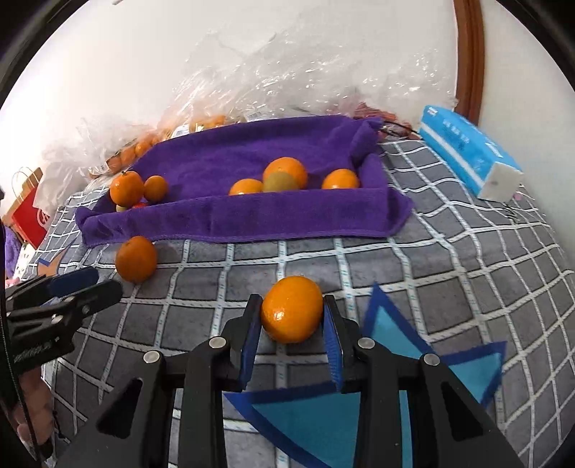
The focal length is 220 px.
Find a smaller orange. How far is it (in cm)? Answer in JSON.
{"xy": [342, 178], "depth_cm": 17.6}
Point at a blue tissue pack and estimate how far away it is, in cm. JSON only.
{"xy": [458, 148], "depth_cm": 19.6}
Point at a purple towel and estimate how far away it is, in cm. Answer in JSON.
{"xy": [200, 166], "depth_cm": 28.2}
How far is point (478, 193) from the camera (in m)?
0.18
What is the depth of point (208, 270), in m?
0.16
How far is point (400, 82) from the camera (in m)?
0.30
